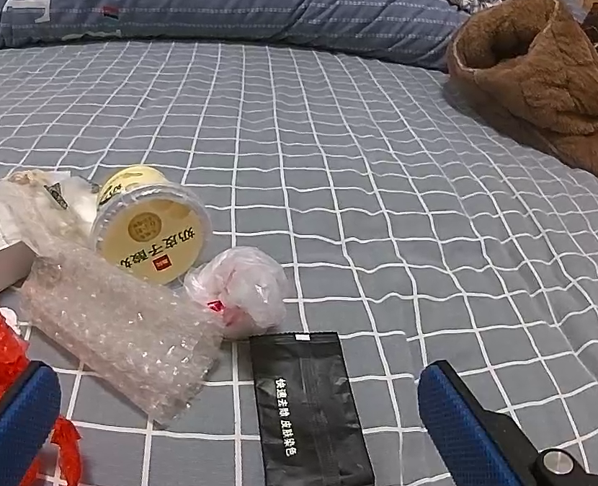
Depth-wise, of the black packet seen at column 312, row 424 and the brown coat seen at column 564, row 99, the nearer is the black packet.
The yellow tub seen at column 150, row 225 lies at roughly 287 millimetres from the camera.
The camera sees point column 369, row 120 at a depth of 633 millimetres.
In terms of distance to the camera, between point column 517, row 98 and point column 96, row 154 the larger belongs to point column 517, row 98.
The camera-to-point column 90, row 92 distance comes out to 607 millimetres.
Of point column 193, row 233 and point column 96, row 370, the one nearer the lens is point column 96, row 370.
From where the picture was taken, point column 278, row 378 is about 261 millimetres away.
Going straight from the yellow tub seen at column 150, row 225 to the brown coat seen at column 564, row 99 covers 625 millimetres.
